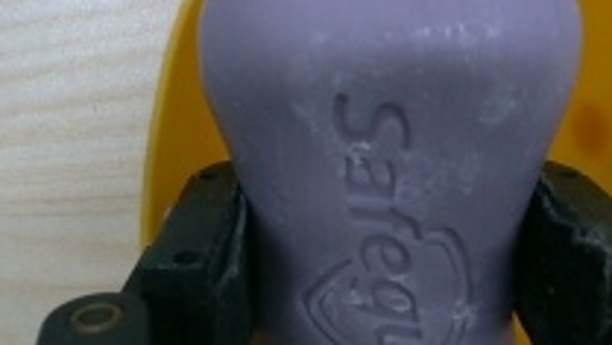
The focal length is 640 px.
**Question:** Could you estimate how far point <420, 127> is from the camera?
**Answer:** approximately 73 millimetres

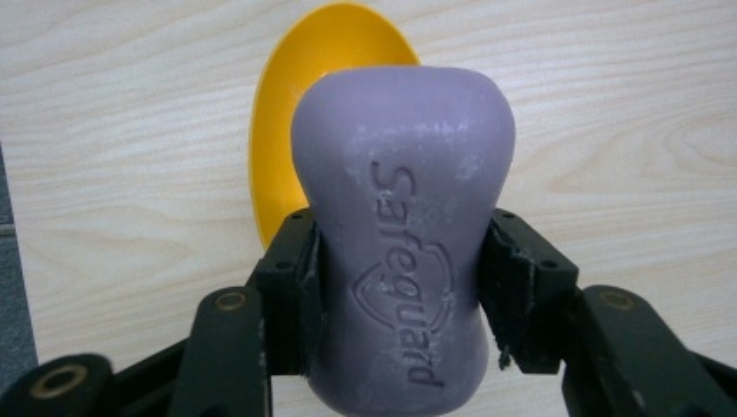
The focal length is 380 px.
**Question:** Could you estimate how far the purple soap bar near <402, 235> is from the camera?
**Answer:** approximately 78 millimetres

